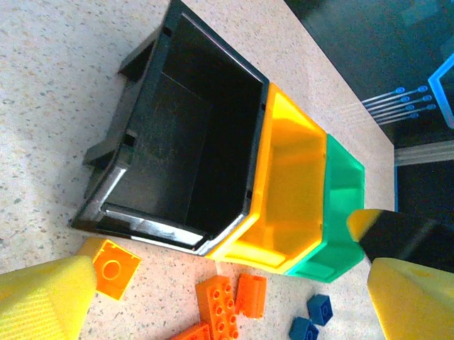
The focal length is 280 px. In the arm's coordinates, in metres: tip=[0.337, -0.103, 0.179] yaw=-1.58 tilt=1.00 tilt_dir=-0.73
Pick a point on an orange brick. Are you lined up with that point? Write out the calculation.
Orange brick: pixel (113, 265)
Going straight down, the gripper lands at: (84, 247)
Offset right in the image ≈ 0.016 m
Offset up in the image ≈ -0.012 m
Image right, in the arm's axes = (cos(yaw), sin(yaw)) = (cos(-1.58), sin(-1.58)) = (-0.009, -1.000)
Image up, in the arm's axes = (-sin(yaw), cos(yaw)) = (1.000, -0.009)
Move = offset right × image right + offset up × image up = 0.016 × (-0.009, -1.000) + (-0.012) × (1.000, -0.009) = (-0.012, -0.016) m
Target = tip + move = (0.337, -0.103) + (-0.012, -0.016) = (0.325, -0.119) m
Length of the move = √((-0.012)² + (-0.016)²) = 0.02000 m
Lined up (within 0.02 m)? 0.02000 ≥ 0.02, so no
